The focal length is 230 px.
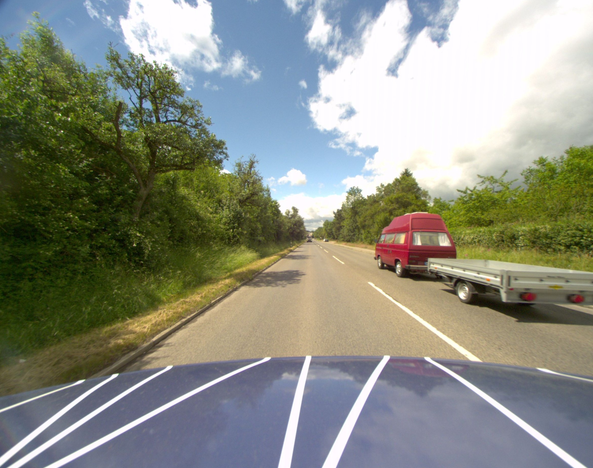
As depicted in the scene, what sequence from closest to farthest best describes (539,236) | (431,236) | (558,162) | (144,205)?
(431,236), (144,205), (539,236), (558,162)

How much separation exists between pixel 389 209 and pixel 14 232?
33909mm

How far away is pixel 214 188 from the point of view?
852 inches

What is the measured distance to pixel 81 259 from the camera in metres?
6.51

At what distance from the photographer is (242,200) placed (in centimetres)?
1982

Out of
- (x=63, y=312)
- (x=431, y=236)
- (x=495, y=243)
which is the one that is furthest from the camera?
(x=495, y=243)

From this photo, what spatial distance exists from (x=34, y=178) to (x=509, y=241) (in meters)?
20.5

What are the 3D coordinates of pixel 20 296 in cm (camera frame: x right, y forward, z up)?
(-586, 525, -135)

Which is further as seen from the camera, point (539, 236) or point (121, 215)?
point (539, 236)

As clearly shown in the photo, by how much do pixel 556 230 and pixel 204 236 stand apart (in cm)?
1927

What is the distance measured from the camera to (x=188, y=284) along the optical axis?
330 inches

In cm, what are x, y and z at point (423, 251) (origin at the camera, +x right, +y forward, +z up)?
(385, 673, -52)

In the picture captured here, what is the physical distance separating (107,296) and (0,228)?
8.35 ft

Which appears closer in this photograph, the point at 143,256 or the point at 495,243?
the point at 143,256

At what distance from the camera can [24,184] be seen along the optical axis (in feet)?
19.4

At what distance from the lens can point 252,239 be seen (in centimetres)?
2316

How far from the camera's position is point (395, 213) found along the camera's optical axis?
1267 inches

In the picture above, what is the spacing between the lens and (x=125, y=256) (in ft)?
27.2

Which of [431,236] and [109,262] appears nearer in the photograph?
[431,236]

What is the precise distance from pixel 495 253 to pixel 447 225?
10499mm

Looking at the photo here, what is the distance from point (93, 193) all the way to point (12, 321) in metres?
4.33

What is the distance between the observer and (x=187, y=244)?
12.8 meters

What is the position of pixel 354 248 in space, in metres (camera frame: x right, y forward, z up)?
(9.31, 36.06, -2.28)
